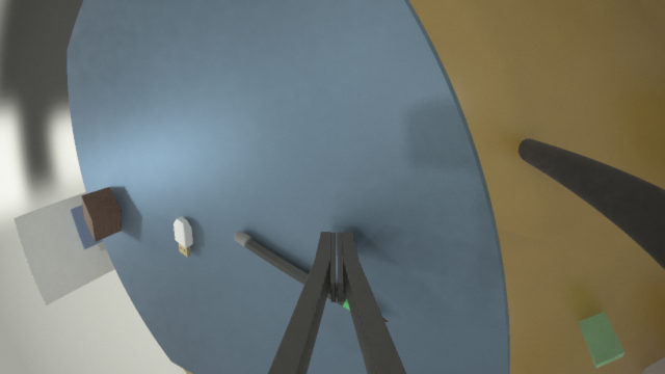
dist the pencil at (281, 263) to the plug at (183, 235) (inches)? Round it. 4 inches.
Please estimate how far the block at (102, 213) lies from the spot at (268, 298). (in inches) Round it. 10 inches.
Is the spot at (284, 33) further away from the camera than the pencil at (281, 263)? No.
